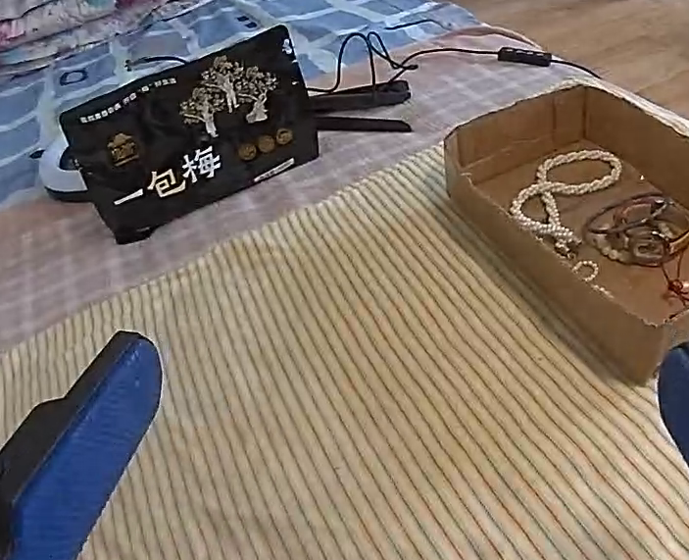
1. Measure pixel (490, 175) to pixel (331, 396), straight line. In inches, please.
about 10.0 inches
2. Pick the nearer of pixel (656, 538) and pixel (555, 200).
pixel (656, 538)
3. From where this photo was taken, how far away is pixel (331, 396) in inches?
about 15.7 inches
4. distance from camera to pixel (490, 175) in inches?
about 20.7 inches
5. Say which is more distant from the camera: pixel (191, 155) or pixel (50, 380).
pixel (191, 155)
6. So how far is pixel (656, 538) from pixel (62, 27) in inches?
about 50.2 inches
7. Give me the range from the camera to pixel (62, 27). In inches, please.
about 42.4 inches
